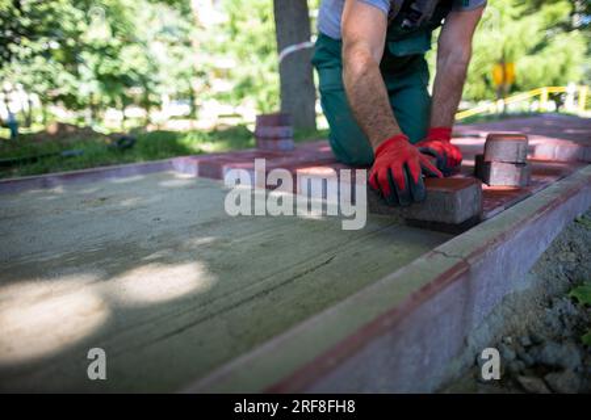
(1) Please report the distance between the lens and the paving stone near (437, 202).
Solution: Approximately 109.6 cm
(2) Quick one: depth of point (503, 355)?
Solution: Approximately 93.3 cm
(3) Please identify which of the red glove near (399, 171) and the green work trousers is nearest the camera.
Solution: The red glove
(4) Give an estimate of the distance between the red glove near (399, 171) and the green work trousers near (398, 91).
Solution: Approximately 80.2 cm
